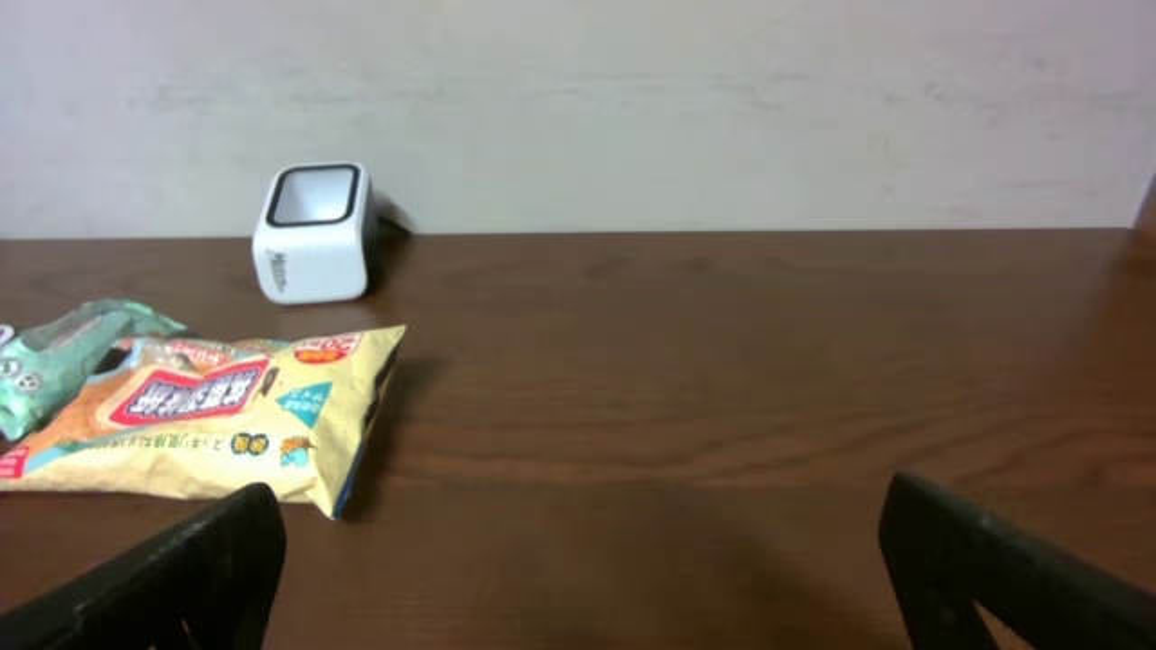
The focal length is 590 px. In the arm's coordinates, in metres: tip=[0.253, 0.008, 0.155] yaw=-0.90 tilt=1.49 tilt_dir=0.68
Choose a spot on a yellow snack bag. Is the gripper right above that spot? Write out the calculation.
Yellow snack bag: at (197, 412)
Where the gripper would land: below the image
Offset right in the image ≈ -0.211 m
Offset up in the image ≈ 0.184 m
Image right, in the arm's axes = (cos(yaw), sin(yaw)) = (cos(-0.90), sin(-0.90)) = (0.622, -0.783)
Image up, in the arm's axes = (-sin(yaw), cos(yaw)) = (0.783, 0.622)
Move = offset right · image right + offset up · image up = -0.211 · (0.622, -0.783) + 0.184 · (0.783, 0.622) = (0.013, 0.280) m
Goal = tip + move = (0.253, 0.008) + (0.013, 0.280) = (0.266, 0.288) m
Length of the move = √(0.013² + 0.280²) = 0.280 m
Lined up (within 0.02 m)? 0.280 ≥ 0.02, so no
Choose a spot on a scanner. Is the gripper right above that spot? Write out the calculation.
Scanner: at (311, 232)
Where the gripper would land: below the image
Offset right in the image ≈ -0.219 m
Offset up in the image ≈ 0.378 m
Image right, in the arm's axes = (cos(yaw), sin(yaw)) = (cos(-0.90), sin(-0.90)) = (0.622, -0.783)
Image up, in the arm's axes = (-sin(yaw), cos(yaw)) = (0.783, 0.622)
Move = offset right · image right + offset up · image up = -0.219 · (0.622, -0.783) + 0.378 · (0.783, 0.622) = (0.160, 0.407) m
Goal = tip + move = (0.253, 0.008) + (0.160, 0.407) = (0.413, 0.415) m
Length of the move = √(0.160² + 0.407²) = 0.437 m
Lined up (within 0.02 m)? 0.437 ≥ 0.02, so no
